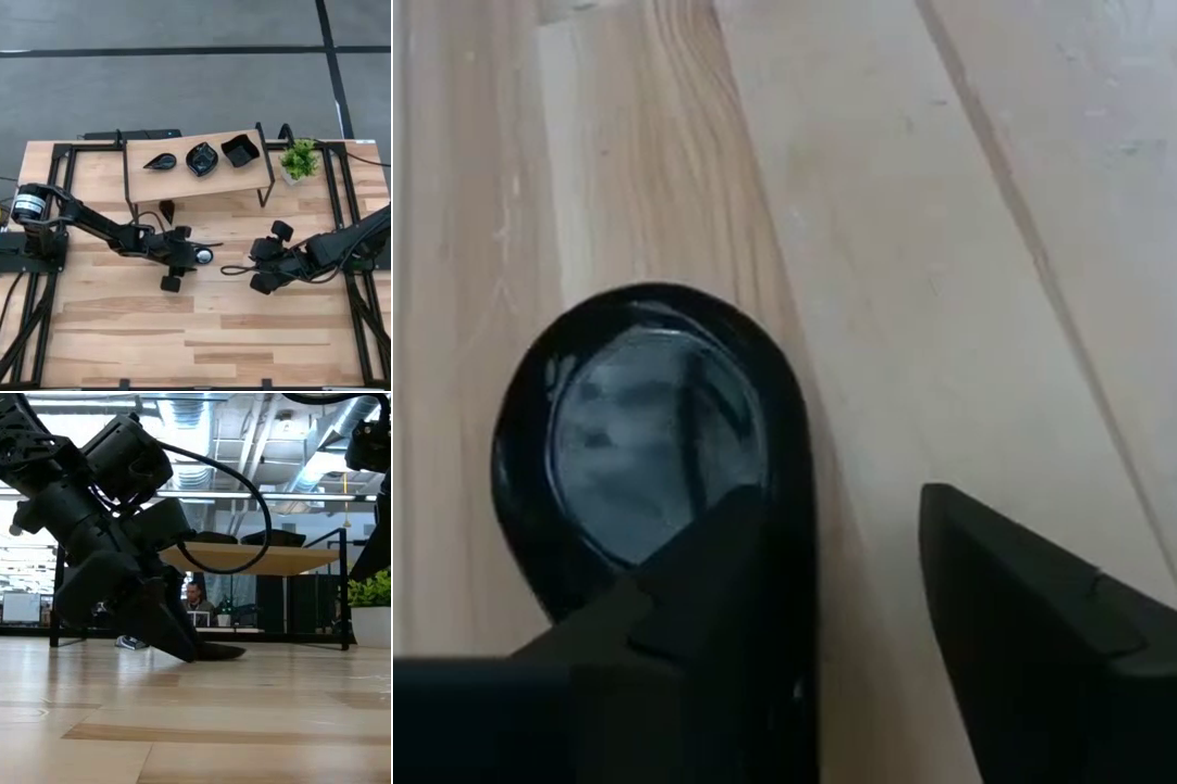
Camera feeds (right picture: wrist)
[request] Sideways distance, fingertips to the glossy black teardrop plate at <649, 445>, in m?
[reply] About 0.031 m left, I think.
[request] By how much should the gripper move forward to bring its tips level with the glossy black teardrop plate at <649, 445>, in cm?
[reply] Looks like 0.7 cm.
